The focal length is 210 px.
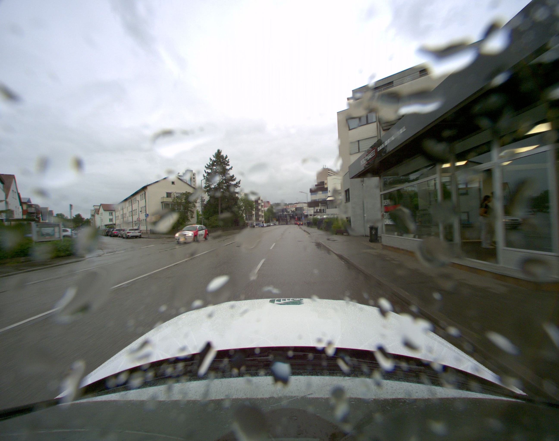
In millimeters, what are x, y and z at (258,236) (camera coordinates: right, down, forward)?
(-2423, 1726, 20545)

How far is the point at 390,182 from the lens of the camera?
70.8 ft

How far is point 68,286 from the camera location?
538 cm

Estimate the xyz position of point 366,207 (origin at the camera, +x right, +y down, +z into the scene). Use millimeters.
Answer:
(7734, -1080, 19411)

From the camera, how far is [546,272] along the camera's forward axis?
11.8 feet

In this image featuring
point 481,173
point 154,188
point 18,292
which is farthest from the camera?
point 154,188

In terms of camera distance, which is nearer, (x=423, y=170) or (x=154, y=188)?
(x=423, y=170)

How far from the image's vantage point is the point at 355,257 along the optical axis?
743cm

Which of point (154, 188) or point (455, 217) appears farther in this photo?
point (154, 188)

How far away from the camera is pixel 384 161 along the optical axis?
7.07m

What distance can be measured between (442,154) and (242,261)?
7.37 meters

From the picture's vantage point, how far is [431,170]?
7795mm

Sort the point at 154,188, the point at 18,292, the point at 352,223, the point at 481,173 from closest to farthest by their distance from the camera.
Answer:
the point at 18,292 < the point at 481,173 < the point at 352,223 < the point at 154,188

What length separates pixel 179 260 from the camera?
8.51 meters

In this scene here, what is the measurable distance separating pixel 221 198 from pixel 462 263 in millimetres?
41556

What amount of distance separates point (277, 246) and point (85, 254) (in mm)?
12232

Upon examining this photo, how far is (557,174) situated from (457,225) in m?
2.20

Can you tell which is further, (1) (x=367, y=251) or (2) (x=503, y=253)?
(1) (x=367, y=251)

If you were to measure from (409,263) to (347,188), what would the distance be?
54.3ft

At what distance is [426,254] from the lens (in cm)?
622

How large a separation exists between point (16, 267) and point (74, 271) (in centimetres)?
662

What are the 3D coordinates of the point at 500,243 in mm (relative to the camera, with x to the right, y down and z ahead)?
(4527, 509, 4364)

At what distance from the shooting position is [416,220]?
23.7ft
